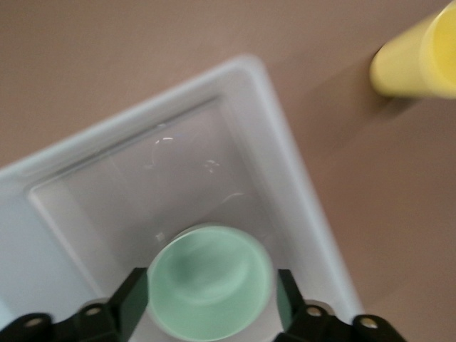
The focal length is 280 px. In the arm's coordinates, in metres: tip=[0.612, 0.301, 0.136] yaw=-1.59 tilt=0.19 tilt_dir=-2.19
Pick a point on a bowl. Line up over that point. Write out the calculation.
Bowl: at (212, 282)
Spot straight below the gripper: (199, 206)
Gap right in the image ~ 0.011 m
Gap up in the image ~ -0.094 m
Image right, in the arm's axes = (cos(yaw), sin(yaw)) = (cos(-1.59), sin(-1.59)) = (-0.019, -1.000)
Image up, in the arm's axes = (-sin(yaw), cos(yaw)) = (1.000, -0.019)
Move = gap right * image right + gap up * image up = 0.011 * (-0.019, -1.000) + (-0.094) * (1.000, -0.019) = (-0.094, -0.009) m
Goal = tip + move = (0.612, 0.301) + (-0.094, -0.009) = (0.518, 0.292) m
Length of the move = sqrt((-0.094)**2 + (-0.009)**2) = 0.094 m
Already lined up (within 0.02 m)? 0.094 >= 0.02, so no
